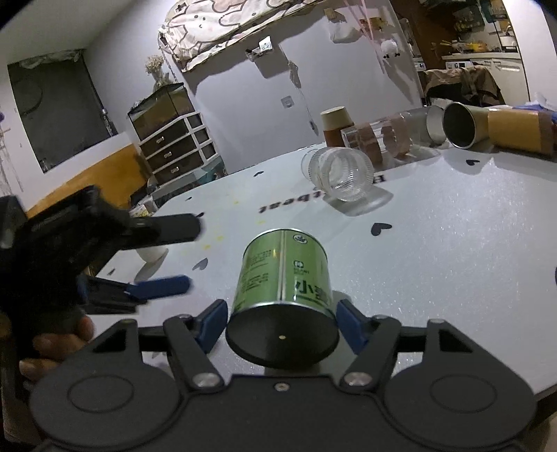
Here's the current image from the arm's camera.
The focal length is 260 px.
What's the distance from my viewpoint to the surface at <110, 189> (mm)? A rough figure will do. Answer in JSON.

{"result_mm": 1222}

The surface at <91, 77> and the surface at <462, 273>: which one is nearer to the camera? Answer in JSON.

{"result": "surface at <462, 273>"}

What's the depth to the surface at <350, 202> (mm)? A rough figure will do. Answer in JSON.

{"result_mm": 351}

